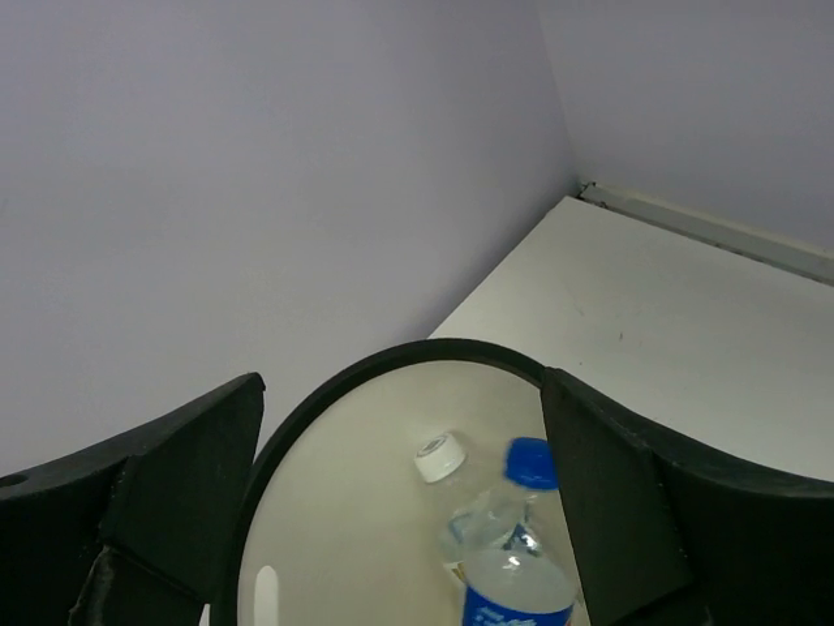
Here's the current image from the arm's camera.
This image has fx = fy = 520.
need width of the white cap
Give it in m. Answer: It's about 0.02 metres across.
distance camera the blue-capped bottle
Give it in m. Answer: I'd estimate 0.25 metres.
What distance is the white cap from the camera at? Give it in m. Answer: Roughly 0.29 metres from the viewpoint.
